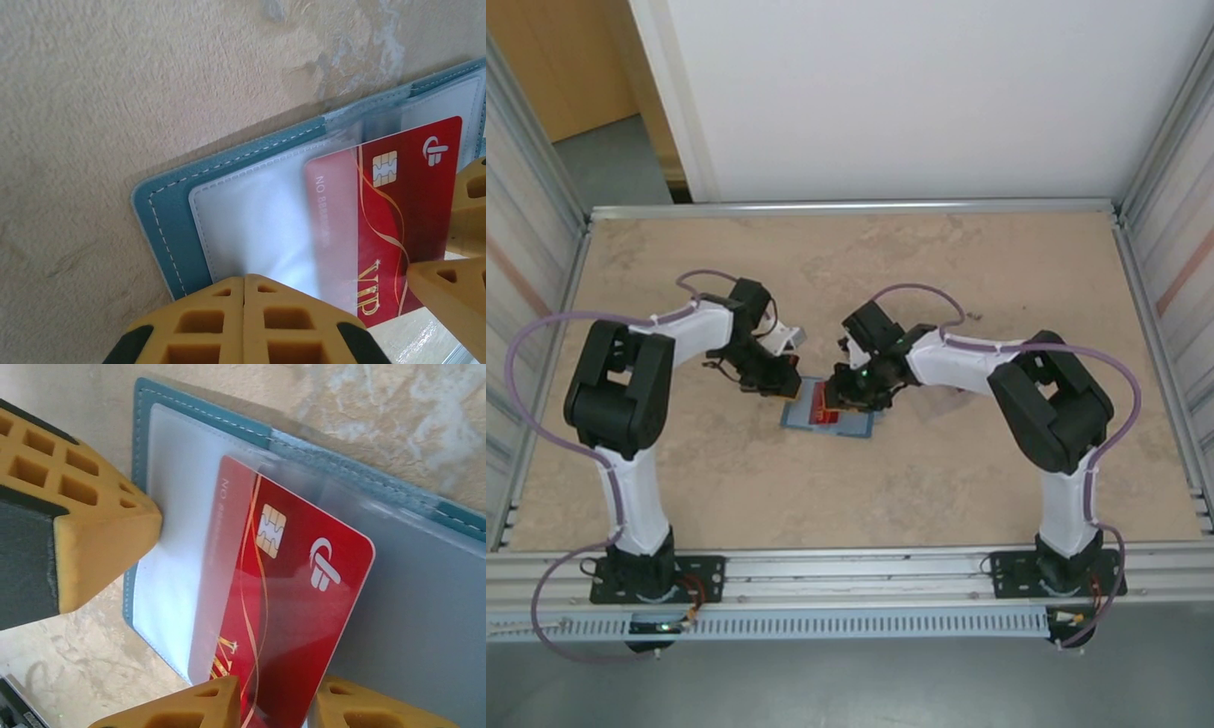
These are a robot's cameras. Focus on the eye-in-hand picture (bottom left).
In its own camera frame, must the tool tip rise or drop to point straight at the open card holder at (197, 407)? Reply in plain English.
It's up.
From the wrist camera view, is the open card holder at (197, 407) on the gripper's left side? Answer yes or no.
yes
